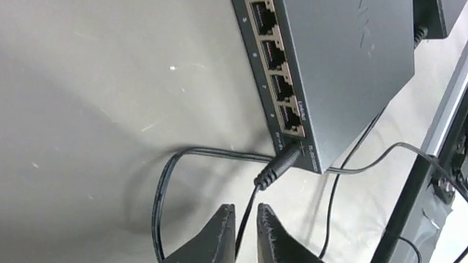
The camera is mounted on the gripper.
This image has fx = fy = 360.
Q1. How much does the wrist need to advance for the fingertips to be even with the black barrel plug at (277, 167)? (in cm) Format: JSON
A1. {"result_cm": 2.2}

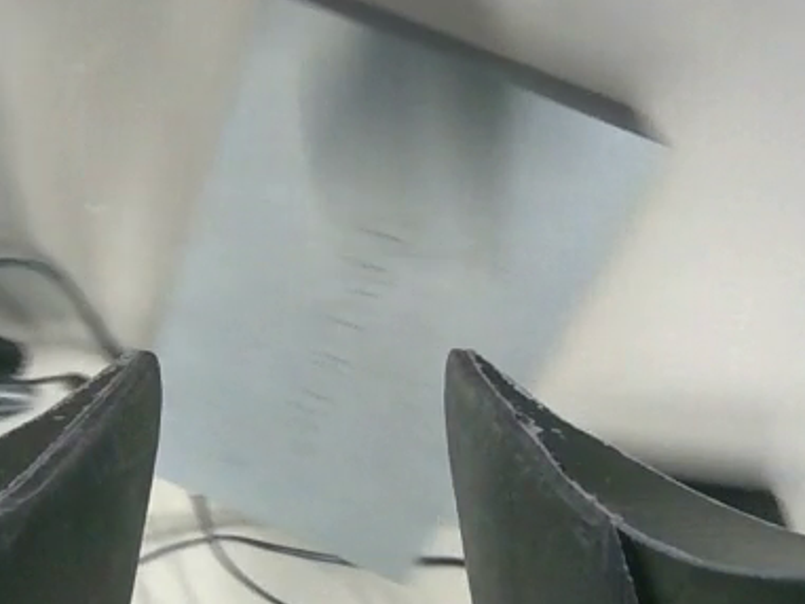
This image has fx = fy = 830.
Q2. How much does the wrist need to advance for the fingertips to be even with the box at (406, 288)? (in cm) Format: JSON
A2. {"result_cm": 5.2}

